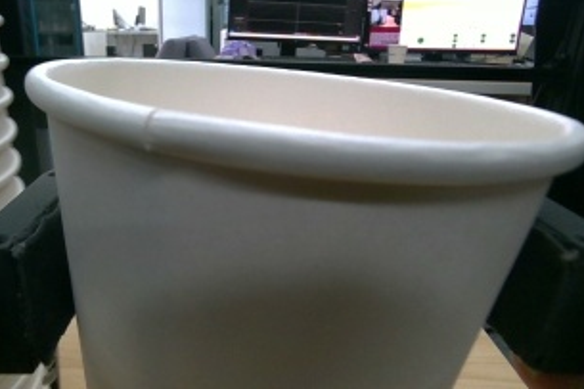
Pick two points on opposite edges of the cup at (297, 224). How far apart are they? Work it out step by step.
True span ≈ 6.8 cm
Edge pixels: (64, 224), (531, 224)
Apparent span = 531 - 64 = 467 px
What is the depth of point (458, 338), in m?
0.061
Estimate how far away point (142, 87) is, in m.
0.114
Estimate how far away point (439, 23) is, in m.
1.761
